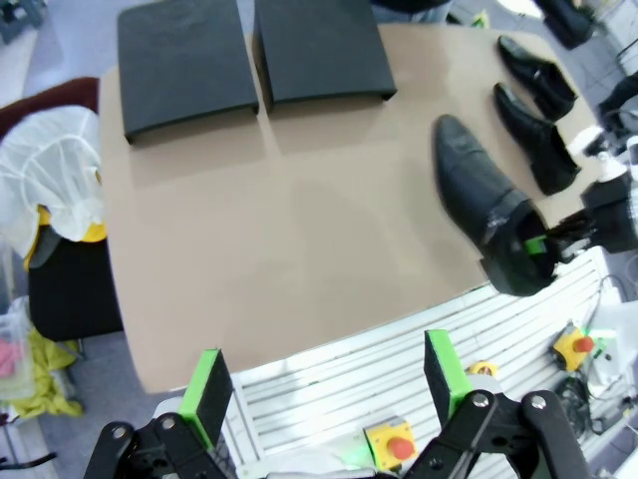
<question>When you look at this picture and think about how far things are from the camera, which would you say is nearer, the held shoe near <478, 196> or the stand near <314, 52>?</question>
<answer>held shoe</answer>
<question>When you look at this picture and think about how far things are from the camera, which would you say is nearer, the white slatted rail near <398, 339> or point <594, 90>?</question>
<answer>white slatted rail near <398, 339></answer>
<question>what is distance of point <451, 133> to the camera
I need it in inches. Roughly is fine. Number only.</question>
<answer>18</answer>
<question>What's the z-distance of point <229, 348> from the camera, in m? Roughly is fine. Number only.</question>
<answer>0.48</answer>
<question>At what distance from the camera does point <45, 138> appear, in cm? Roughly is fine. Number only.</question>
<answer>71</answer>
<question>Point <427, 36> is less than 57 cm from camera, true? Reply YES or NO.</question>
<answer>NO.</answer>
